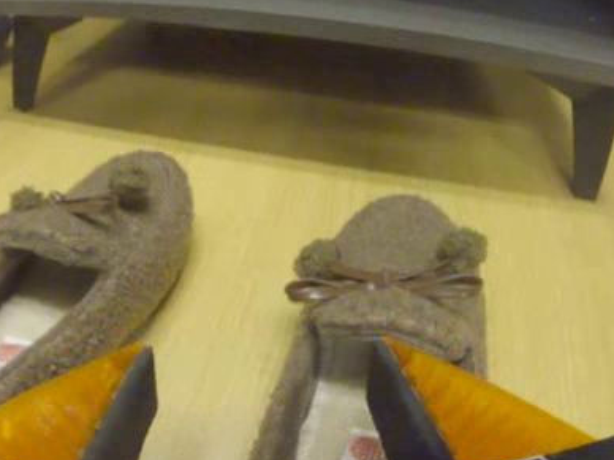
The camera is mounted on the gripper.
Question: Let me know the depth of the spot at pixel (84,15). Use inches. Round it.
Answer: About 10 inches

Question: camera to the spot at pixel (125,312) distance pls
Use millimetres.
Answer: About 194 millimetres

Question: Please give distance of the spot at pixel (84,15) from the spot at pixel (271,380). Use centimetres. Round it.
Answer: About 26 centimetres

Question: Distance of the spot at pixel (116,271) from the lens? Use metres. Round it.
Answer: About 0.19 metres

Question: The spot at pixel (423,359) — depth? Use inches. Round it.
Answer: About 6 inches

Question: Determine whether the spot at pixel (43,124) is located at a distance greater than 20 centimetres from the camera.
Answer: Yes

